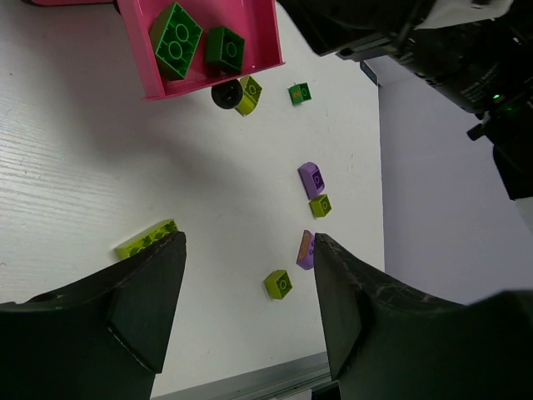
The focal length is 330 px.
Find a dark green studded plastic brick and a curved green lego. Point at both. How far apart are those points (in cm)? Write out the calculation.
Dark green studded plastic brick: at (225, 54), depth ≈ 30.1 cm
Curved green lego: at (158, 228), depth ≈ 35.0 cm
Gap across the image ≈ 18.1 cm
Depth gap = 35.0 - 30.1 = 4.9 cm
Total distance = sqrt(gap across the image^2 + depth gap^2) = sqrt(18.1^2 + 4.9^2) = 18.8 cm
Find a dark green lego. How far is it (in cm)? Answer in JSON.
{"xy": [301, 93], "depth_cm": 58.0}
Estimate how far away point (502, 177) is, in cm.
26.0
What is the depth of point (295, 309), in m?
0.54
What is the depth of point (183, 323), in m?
0.38
